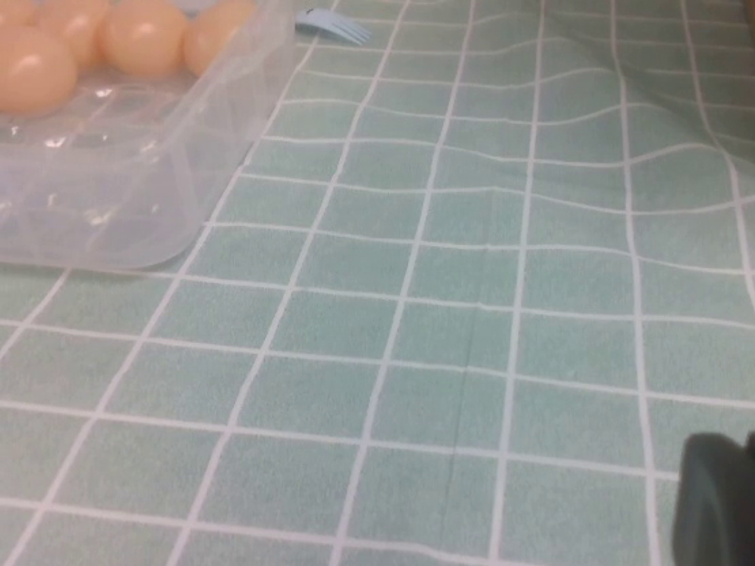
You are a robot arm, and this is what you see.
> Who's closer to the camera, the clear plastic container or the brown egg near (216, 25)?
clear plastic container
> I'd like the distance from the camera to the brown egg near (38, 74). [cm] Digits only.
41.0
